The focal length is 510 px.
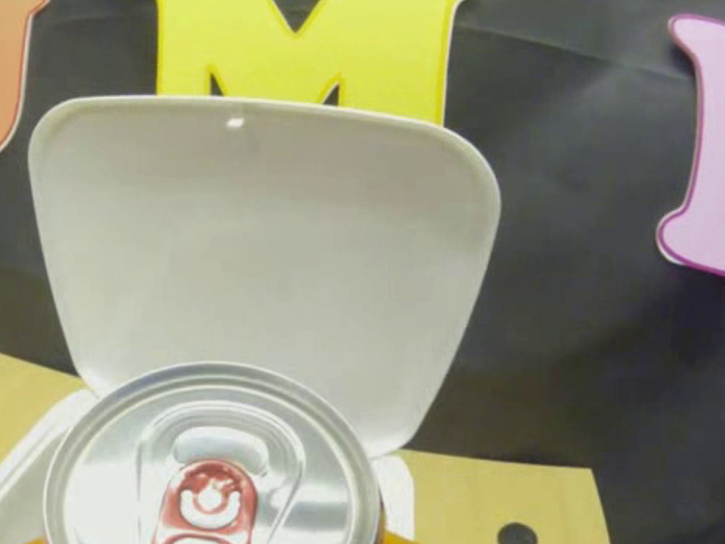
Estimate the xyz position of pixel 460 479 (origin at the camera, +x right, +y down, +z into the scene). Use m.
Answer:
(0.137, 0.282, 0.563)

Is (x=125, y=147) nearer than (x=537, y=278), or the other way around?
(x=125, y=147)

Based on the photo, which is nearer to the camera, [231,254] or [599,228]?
[231,254]

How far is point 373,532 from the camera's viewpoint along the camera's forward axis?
0.305 feet

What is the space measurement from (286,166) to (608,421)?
1.839 feet

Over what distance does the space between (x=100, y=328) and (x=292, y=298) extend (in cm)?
9.9

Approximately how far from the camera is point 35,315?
55.7 centimetres

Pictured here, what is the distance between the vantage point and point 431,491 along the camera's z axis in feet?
1.768

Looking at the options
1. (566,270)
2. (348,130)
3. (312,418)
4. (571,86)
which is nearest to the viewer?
(312,418)

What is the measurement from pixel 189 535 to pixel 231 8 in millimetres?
487

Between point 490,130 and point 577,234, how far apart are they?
13.6 centimetres

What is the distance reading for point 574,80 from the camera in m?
0.404

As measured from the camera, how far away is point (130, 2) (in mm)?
412

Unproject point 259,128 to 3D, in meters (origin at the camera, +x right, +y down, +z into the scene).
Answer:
(-0.032, -0.056, 0.160)

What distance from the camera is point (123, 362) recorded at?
22.2cm

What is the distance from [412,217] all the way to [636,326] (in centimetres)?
42.0

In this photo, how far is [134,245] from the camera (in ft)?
0.615

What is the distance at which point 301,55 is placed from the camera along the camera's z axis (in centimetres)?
42.3

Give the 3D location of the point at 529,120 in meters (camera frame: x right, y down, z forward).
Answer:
(0.162, -0.155, 0.424)

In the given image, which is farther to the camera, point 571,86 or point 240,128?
point 571,86

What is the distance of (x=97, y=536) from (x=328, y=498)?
0.050m

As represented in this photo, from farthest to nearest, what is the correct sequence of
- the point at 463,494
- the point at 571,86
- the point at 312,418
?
the point at 463,494 > the point at 571,86 > the point at 312,418

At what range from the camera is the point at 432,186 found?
6.55 inches
